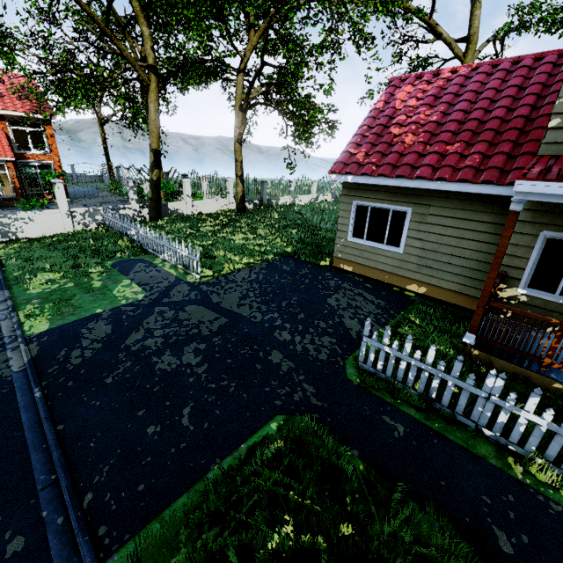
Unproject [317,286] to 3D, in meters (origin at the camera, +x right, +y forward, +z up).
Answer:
(1.12, 8.87, -0.15)

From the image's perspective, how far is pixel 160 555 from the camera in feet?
9.04

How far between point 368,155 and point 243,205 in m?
11.1

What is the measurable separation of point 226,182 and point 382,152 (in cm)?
1372

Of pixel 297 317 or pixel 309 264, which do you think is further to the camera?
pixel 309 264

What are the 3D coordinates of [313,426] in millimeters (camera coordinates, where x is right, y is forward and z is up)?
(484, 4246, -2183)

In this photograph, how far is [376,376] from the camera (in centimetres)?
523

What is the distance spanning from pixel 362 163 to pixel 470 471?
8.09 m

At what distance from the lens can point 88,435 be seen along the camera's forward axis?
4062mm

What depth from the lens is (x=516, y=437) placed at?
12.8 ft

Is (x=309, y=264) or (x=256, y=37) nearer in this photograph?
(x=309, y=264)

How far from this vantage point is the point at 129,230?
12750mm

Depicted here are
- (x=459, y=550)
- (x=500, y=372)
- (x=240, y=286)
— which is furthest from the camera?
(x=240, y=286)

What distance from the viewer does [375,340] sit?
5098 mm

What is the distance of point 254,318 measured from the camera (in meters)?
7.07

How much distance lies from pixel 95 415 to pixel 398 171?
28.9 feet

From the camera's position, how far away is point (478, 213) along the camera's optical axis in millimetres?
7266

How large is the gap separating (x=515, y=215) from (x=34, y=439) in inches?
321

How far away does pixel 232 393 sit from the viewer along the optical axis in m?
4.79

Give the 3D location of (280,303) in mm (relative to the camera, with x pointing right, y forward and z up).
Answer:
(-37, 7812, -598)

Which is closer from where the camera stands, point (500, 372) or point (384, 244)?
point (500, 372)

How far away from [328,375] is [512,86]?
911 centimetres

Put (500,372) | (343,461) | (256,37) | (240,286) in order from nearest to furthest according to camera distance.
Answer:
(343,461), (500,372), (240,286), (256,37)
